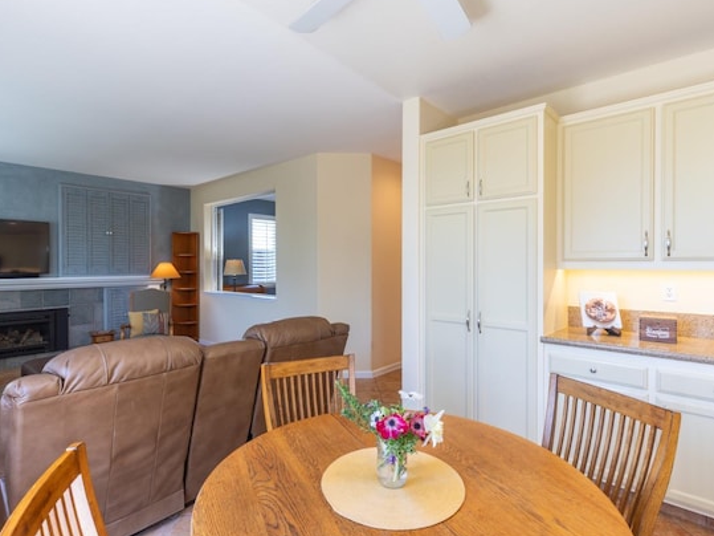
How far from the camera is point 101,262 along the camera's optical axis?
5.79m

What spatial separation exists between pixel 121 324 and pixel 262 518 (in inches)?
237

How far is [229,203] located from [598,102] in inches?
199

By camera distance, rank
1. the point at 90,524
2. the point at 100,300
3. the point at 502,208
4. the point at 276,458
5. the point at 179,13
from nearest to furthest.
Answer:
the point at 90,524, the point at 276,458, the point at 179,13, the point at 502,208, the point at 100,300

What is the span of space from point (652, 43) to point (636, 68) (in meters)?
0.31

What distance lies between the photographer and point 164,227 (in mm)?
6521

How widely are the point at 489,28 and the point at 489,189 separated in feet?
3.08

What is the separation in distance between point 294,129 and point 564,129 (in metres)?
2.34

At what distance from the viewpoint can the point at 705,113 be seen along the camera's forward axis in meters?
2.19

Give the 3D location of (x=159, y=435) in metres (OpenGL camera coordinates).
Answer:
(-0.91, -0.77, -1.85)

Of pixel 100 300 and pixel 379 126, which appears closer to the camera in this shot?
pixel 379 126

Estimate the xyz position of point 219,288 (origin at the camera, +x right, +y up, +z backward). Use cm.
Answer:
(-229, -34, -662)

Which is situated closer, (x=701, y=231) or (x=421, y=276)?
(x=701, y=231)

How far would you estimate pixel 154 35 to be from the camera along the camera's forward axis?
2.23 m

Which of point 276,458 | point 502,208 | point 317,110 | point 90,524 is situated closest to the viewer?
point 90,524

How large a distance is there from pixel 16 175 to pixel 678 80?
6894 mm

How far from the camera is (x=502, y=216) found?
2.63 metres

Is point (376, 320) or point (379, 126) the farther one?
point (376, 320)

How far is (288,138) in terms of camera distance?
413cm

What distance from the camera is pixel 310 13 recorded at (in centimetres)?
175

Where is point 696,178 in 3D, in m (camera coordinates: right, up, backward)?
(1.88, 0.50, -2.24)

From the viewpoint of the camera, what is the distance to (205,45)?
2355 millimetres

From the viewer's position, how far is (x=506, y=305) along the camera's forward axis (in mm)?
2621
